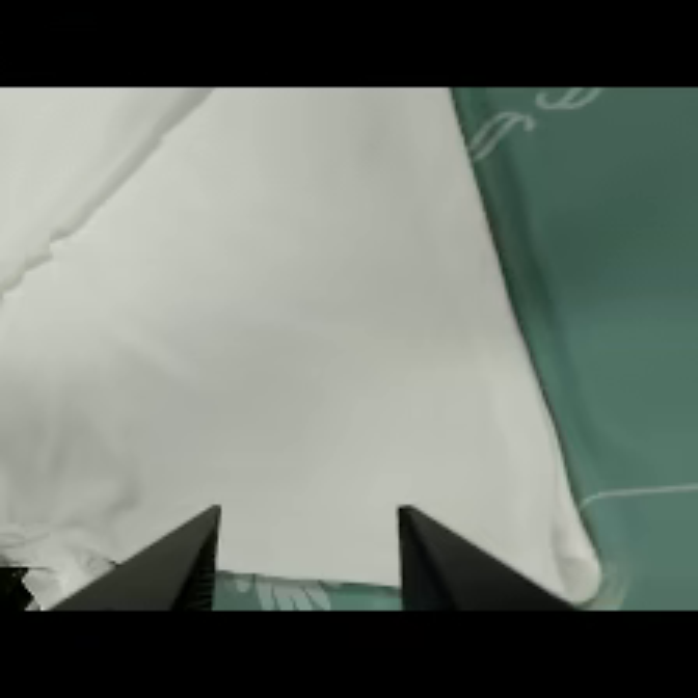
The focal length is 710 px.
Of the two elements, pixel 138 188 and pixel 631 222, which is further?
pixel 138 188

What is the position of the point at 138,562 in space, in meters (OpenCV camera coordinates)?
(-0.035, 0.037, 0.153)

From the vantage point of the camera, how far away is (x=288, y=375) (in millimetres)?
330

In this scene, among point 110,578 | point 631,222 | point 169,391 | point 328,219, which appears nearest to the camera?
point 110,578

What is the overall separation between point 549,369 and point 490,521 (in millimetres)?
70

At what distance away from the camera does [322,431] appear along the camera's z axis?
325 millimetres

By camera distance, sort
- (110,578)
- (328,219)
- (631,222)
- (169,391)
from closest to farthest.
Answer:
(110,578) → (631,222) → (328,219) → (169,391)

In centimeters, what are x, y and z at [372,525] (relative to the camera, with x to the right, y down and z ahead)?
(3.1, 6.2, 32.2)

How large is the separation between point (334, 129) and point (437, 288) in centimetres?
7.1

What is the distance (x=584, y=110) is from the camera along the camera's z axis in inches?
7.80

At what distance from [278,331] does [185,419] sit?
4.39 inches

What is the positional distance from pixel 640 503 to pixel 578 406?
3.5 cm

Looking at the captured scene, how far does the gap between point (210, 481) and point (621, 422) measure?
24.9cm

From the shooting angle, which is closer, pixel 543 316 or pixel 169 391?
pixel 543 316

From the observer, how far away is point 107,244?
0.406 m

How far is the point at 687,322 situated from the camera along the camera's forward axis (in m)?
0.196

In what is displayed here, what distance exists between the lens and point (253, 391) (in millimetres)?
353

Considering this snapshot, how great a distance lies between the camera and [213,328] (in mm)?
360

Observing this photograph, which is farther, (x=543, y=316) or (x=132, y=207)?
(x=132, y=207)

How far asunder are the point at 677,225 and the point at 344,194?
119mm

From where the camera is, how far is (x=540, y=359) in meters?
0.233

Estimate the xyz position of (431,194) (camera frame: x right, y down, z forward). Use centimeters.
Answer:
(4.3, -6.5, 24.2)

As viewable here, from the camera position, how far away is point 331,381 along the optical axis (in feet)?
1.014
